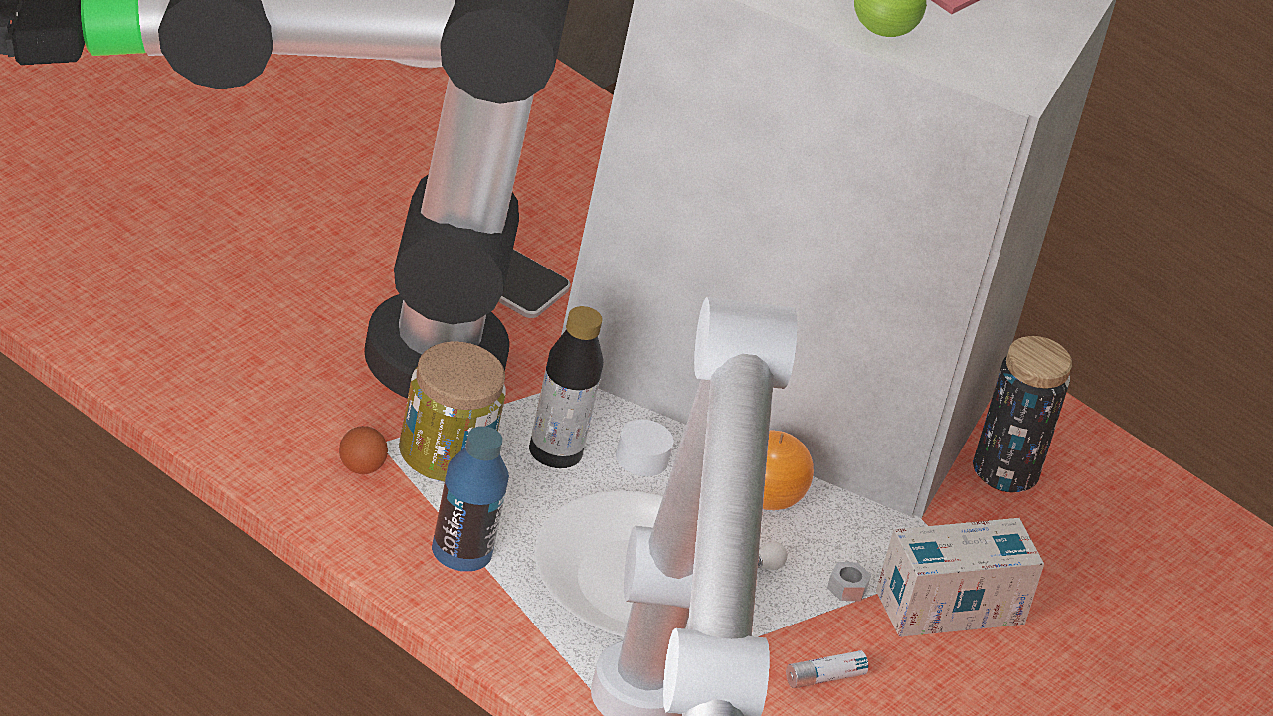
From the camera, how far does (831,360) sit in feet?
13.09

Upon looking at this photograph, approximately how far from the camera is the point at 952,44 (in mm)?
3828

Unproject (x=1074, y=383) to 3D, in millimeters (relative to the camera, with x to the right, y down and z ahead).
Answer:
(559, 32, 5744)

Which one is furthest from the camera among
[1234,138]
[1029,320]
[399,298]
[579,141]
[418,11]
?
[1234,138]

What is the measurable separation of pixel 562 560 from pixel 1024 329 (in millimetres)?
1992

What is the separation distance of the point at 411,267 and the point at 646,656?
1.466 feet

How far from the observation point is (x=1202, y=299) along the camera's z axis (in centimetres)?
592.6

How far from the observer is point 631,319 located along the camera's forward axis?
159.57 inches

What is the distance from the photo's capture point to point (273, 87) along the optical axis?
14.349ft

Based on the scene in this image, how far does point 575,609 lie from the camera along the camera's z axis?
3.85m

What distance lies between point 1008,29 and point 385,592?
720 millimetres

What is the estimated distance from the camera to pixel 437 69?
4443 mm

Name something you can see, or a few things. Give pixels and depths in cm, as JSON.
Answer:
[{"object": "ball", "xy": [363, 449], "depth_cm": 393.8}, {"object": "bulb", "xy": [772, 556], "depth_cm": 395.0}]

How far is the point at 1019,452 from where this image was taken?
406.6cm

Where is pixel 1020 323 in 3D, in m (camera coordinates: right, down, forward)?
(0.497, -0.044, 5.819)

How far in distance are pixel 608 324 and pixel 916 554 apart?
1.225 ft

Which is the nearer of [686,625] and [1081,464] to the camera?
[686,625]

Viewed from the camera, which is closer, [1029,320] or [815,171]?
[815,171]
